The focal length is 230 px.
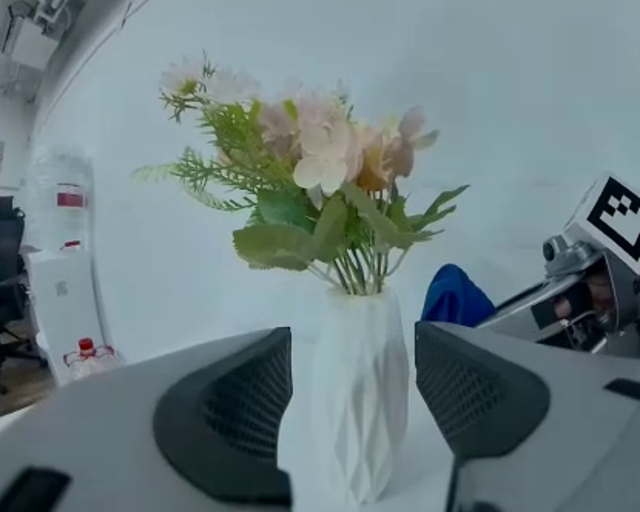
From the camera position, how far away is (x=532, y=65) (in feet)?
0.771

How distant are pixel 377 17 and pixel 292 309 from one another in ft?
2.168

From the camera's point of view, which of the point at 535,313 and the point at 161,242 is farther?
the point at 161,242

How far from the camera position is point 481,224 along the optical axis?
13.30 inches

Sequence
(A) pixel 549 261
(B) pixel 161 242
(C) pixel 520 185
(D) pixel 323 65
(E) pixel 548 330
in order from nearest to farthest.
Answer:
(E) pixel 548 330 < (A) pixel 549 261 < (C) pixel 520 185 < (D) pixel 323 65 < (B) pixel 161 242

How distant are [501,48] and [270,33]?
0.538m

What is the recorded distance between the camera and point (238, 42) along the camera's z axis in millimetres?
460

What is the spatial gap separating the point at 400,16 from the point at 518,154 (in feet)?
1.238

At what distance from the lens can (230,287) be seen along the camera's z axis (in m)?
0.558

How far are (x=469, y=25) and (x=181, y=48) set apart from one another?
0.853 meters

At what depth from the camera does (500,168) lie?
1.010ft

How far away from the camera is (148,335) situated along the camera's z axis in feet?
2.419

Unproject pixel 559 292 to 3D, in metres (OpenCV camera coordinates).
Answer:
(0.170, 0.034, 0.120)

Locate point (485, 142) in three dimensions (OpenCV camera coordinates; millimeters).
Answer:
(284, -189, 310)

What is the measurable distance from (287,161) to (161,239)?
2.285 ft

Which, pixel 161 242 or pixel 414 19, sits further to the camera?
pixel 161 242

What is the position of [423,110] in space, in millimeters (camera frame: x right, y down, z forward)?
(184, -260, 340)

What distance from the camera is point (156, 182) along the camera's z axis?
0.623 m

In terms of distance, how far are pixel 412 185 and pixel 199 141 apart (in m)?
0.545

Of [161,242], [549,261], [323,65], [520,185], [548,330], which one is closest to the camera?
[548,330]

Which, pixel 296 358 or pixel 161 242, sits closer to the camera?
pixel 296 358

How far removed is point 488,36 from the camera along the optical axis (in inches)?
10.01

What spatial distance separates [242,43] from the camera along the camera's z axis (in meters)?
0.455
